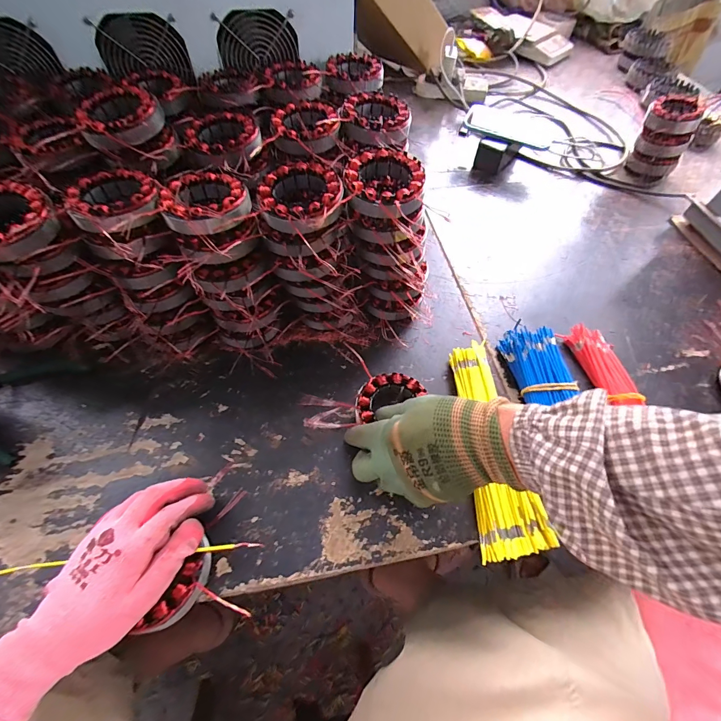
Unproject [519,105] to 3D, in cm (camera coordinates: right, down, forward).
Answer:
(38.7, -62.3, 87.1)

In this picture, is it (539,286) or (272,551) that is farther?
(539,286)

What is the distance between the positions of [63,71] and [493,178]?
713 millimetres

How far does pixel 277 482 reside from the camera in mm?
387

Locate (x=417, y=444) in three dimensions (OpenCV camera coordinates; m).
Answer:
(0.050, 0.073, 0.312)

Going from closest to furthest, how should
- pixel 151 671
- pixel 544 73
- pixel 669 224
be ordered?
pixel 151 671, pixel 669 224, pixel 544 73

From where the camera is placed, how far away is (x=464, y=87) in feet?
2.722

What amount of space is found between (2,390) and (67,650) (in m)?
0.348

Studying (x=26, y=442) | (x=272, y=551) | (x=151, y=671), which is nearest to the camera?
(x=272, y=551)

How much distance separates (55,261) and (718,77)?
87.57 inches

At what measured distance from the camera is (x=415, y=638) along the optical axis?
1.287 ft

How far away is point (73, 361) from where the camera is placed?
43.6cm

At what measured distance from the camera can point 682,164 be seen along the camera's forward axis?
0.765 meters

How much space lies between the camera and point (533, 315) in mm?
521

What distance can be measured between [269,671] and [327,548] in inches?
23.73

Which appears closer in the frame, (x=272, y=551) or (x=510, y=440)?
(x=510, y=440)

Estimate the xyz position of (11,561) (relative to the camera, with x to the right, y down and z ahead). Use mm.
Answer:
(-327, 188, 335)

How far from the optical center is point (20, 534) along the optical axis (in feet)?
1.155

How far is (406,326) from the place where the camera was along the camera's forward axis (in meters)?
0.507

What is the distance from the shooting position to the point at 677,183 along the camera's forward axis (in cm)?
72.1

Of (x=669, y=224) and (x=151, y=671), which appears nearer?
(x=151, y=671)

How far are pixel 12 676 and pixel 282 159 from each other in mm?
537

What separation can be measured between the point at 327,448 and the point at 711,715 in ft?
1.126
